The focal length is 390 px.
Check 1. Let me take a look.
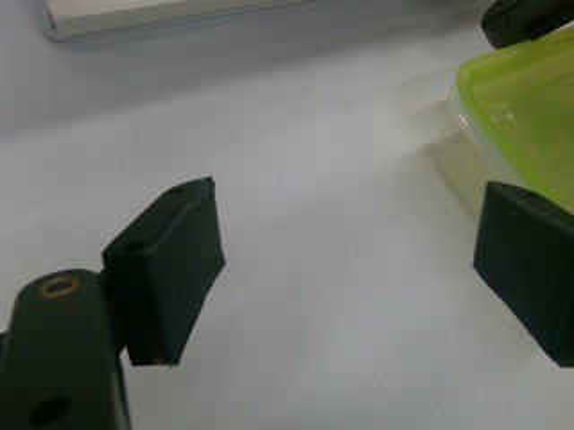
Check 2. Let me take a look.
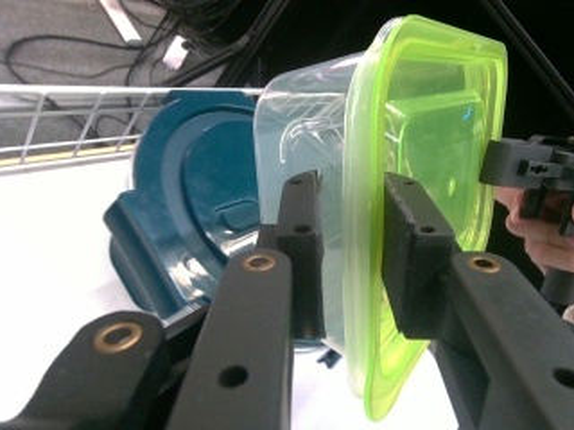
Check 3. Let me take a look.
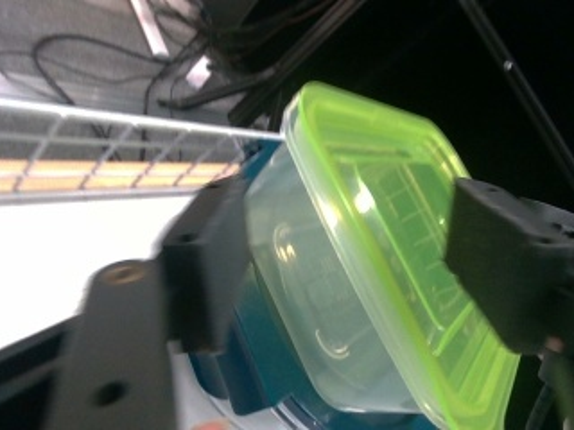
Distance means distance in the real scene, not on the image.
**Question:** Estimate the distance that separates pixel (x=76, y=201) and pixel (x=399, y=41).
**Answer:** 137.0 centimetres.

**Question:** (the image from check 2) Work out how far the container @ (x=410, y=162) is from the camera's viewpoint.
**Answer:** 18.6 centimetres.

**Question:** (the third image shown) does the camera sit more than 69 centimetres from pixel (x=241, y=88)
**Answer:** Yes.

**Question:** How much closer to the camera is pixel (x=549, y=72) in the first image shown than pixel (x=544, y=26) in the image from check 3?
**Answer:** 87.4 centimetres.

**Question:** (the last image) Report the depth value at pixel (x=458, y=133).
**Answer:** 125.7 centimetres.

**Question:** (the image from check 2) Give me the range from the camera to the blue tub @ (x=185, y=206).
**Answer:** 17.3 centimetres.

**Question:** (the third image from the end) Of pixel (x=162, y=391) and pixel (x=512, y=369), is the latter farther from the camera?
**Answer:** Yes.

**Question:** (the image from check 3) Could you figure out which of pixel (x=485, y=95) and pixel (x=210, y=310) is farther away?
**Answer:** Pixel (x=485, y=95).

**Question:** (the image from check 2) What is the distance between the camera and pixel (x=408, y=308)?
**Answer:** 8.6 centimetres.

